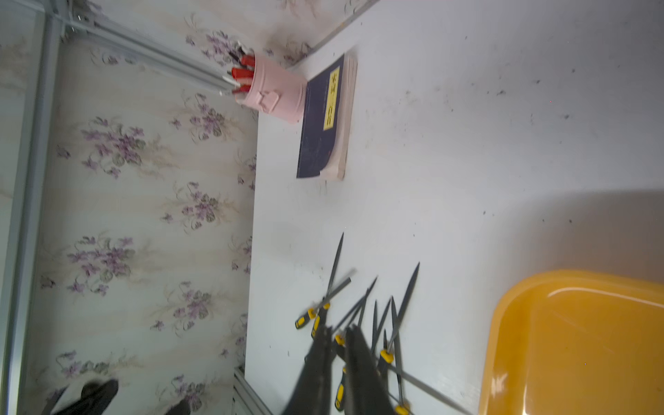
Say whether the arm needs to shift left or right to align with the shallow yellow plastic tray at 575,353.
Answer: Right
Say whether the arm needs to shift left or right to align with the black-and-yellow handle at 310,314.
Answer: Left
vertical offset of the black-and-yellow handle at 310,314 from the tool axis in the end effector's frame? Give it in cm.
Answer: 24.6 centimetres down
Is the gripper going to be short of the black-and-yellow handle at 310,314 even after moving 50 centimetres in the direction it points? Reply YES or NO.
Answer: NO
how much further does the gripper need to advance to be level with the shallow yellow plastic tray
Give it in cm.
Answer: 5.3 centimetres
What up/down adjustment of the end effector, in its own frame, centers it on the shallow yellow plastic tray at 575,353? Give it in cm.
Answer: 8.9 centimetres down
